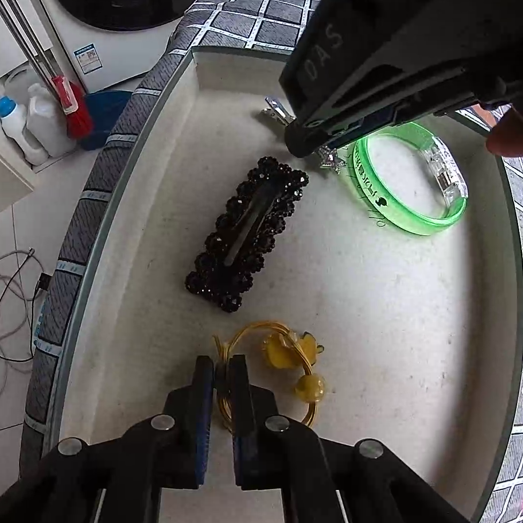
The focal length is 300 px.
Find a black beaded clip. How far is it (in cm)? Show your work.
Position in the image: (250, 222)
Opposite edges: (219, 216), (273, 247)
Apparent size = √((273 - 219)² + (247 - 216)²) = 62 px
Physical size ≈ 2.9 cm
Depth = focal length × physical size / apparent size = 300 × 2.9 / 62 = 14.0 cm
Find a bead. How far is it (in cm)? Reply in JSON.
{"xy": [310, 389], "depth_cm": 11.7}
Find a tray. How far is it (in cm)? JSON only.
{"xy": [418, 323], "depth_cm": 13.0}
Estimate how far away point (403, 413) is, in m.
0.12
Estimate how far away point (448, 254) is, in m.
0.14
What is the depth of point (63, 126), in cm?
71.0
